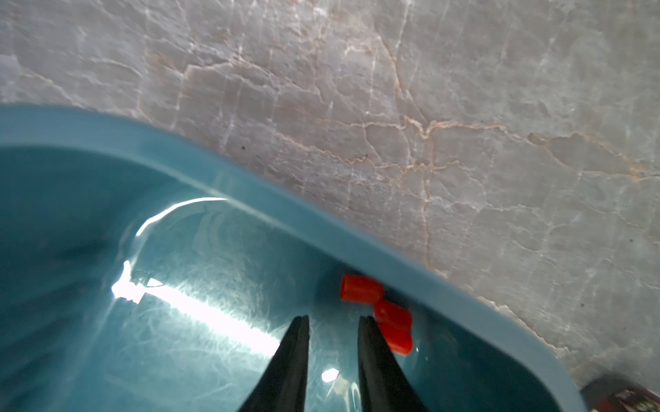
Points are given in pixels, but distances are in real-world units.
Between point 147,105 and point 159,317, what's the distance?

0.082 m.

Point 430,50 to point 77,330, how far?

0.184 m.

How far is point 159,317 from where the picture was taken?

0.099 m.

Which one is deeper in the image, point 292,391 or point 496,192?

Point 496,192.

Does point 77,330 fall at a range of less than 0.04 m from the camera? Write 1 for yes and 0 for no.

0

